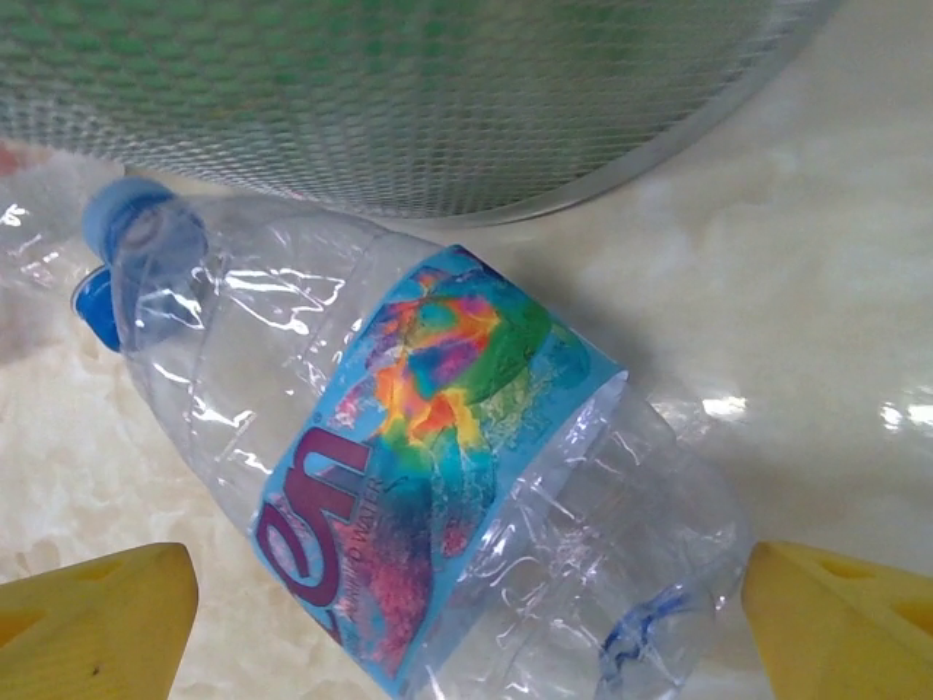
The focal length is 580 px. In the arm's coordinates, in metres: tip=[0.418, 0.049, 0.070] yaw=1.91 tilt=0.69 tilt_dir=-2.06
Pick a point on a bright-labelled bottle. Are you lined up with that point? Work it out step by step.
Bright-labelled bottle: at (452, 477)
Where the gripper would land if lowered straight down: (495, 557)
Gap right in the picture ≈ -0.008 m
Gap up in the picture ≈ 0.014 m
Picture right, in the arm's axes = (cos(yaw), sin(yaw)) = (cos(1.91), sin(1.91)) = (-0.333, 0.943)
Picture up, in the arm's axes = (-sin(yaw), cos(yaw)) = (-0.943, -0.333)
Move = gap right × picture right + gap up × picture up = -0.008 × (-0.333, 0.943) + 0.014 × (-0.943, -0.333) = (-0.011, -0.012) m
Target = tip + move = (0.418, 0.049) + (-0.011, -0.012) = (0.407, 0.037) m
Length of the move = √((-0.011)² + (-0.012)²) = 0.016 m
Lined up (within 0.02 m)? 0.016 < 0.02, so yes
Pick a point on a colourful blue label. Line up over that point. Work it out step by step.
Colourful blue label: at (461, 375)
Where the gripper would land if lowered straight down: (495, 557)
Gap right in the picture ≈ -0.008 m
Gap up in the picture ≈ 0.032 m
Picture right, in the arm's axes = (cos(yaw), sin(yaw)) = (cos(1.91), sin(1.91)) = (-0.333, 0.943)
Picture up, in the arm's axes = (-sin(yaw), cos(yaw)) = (-0.943, -0.333)
Move = gap right × picture right + gap up × picture up = -0.008 × (-0.333, 0.943) + 0.032 × (-0.943, -0.333) = (-0.028, -0.018) m
Target = tip + move = (0.418, 0.049) + (-0.028, -0.018) = (0.390, 0.031) m
Length of the move = √((-0.028)² + (-0.018)²) = 0.033 m
Already lined up (within 0.02 m)? 0.033 ≥ 0.02, so no
